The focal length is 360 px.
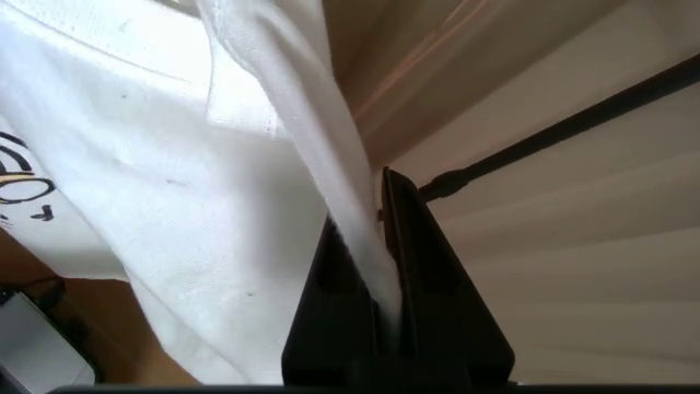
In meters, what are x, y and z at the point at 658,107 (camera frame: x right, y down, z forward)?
(0.480, -0.143, 0.528)

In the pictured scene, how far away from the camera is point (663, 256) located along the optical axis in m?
0.692

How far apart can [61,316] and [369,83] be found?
965mm

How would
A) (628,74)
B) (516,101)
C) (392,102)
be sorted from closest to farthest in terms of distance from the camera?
(628,74), (516,101), (392,102)

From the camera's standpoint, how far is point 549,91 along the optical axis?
2.064ft

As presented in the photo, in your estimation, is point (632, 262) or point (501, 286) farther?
point (501, 286)

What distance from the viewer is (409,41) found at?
74.6 cm

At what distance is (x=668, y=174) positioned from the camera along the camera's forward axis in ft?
1.914

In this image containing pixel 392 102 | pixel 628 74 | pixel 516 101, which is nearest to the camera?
pixel 628 74

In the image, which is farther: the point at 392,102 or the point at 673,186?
the point at 392,102

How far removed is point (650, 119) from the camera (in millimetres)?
548

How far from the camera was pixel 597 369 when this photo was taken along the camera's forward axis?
3.568 feet

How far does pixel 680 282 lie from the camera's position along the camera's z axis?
2.324 feet

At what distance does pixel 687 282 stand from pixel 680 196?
0.233 metres

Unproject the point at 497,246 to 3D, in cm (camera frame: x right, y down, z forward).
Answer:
(42.8, 13.4, 100.0)

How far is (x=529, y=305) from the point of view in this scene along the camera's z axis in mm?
1094

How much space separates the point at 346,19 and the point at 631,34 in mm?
550

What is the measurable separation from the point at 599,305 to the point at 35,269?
4.856ft

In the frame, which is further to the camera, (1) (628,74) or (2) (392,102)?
(2) (392,102)

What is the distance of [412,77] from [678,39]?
45.8 centimetres

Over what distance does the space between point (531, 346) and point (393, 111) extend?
39.32 inches

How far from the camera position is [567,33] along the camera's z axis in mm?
550

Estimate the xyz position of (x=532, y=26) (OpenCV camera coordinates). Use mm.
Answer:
(309, -291, 577)
